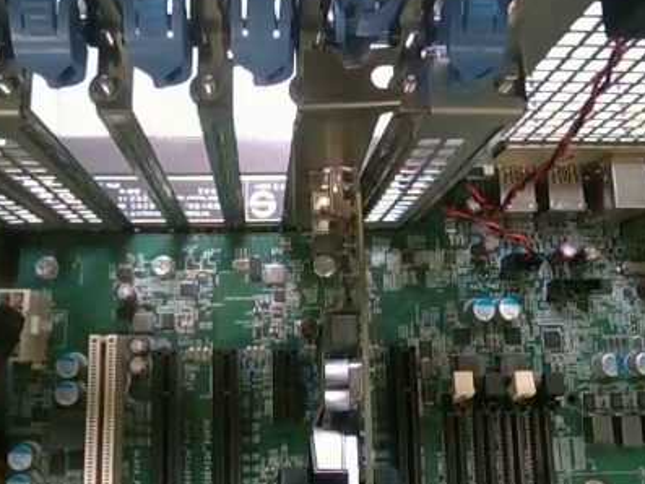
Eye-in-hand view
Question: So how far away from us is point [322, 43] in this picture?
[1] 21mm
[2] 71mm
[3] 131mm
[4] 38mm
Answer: [3]

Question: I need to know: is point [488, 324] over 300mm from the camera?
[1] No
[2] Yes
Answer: [1]

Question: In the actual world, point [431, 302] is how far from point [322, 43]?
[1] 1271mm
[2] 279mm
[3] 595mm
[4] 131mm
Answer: [4]

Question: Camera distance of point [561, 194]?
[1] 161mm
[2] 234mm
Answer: [2]

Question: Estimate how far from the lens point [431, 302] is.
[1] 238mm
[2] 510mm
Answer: [1]

